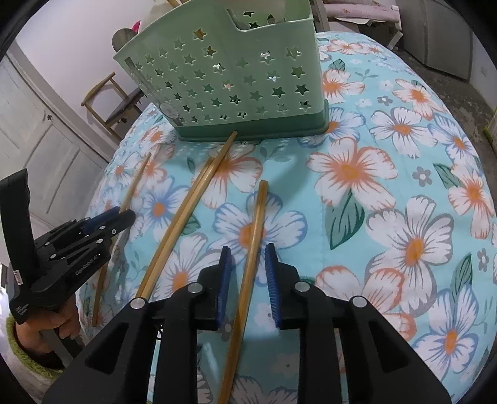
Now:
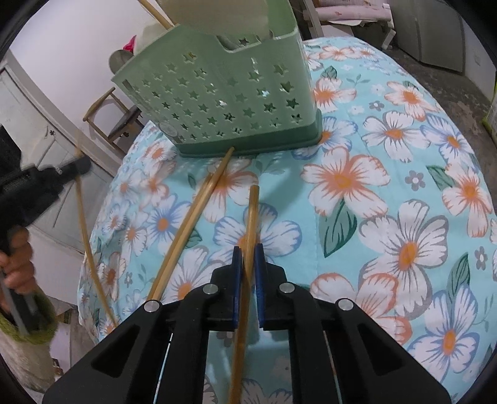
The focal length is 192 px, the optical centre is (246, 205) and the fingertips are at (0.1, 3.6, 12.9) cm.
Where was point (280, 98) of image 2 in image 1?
[290, 83]
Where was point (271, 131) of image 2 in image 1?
[277, 116]
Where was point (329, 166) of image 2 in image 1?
[336, 156]
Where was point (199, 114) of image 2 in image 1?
[204, 95]
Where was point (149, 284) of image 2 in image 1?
[142, 273]
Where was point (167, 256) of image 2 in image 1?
[162, 243]
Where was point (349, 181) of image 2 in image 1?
[356, 172]
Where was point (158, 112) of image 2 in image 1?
[160, 92]
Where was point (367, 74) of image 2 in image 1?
[375, 69]
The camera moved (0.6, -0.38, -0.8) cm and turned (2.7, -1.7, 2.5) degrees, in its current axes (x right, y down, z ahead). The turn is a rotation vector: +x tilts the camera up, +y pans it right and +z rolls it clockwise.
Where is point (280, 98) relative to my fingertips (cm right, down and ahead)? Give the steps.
In image 1: (290, 83)
Lens distortion: too large to triangulate
Depth by eye ≈ 12.8 cm
Right of the camera ≈ 2.7 cm
Down from the camera ≈ -8.1 cm
Offset = (right, down, depth) − fingertips = (2.7, -8.1, 12.8) − (0.1, 3.6, 12.9) = (2.6, -11.7, -0.1) cm
Between the fingers? no
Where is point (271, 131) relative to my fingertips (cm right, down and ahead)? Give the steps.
In image 1: (277, 116)
Lens distortion: small
Without the rotation = (277, 116) rotated by (-2.7, 1.7, -2.5) degrees = (279, 125)
Parallax in x = 279 − 271 = 8 px, too small to triangulate
Depth by eye ≈ 16.0 cm
Right of the camera ≈ 2.2 cm
Down from the camera ≈ -6.6 cm
Offset = (right, down, depth) − fingertips = (2.2, -6.6, 16.0) − (0.1, 3.6, 12.9) = (2.1, -10.2, 3.1) cm
Between the fingers? no
